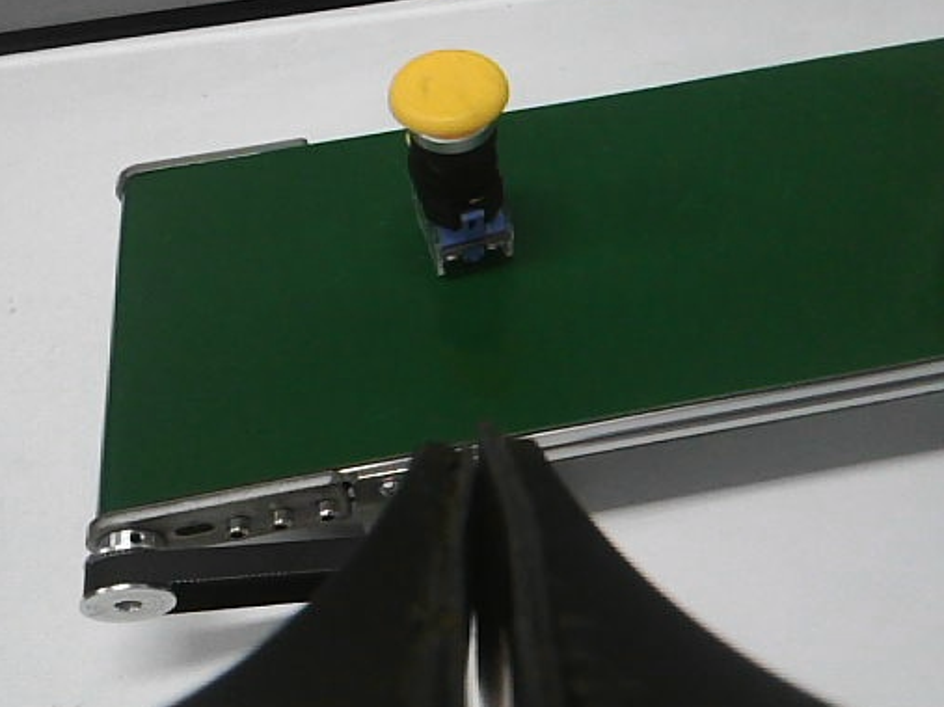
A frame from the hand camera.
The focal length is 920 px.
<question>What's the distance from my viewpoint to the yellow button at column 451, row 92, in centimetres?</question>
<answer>27.9 centimetres.</answer>
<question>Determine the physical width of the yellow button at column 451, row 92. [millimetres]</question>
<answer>36 millimetres.</answer>
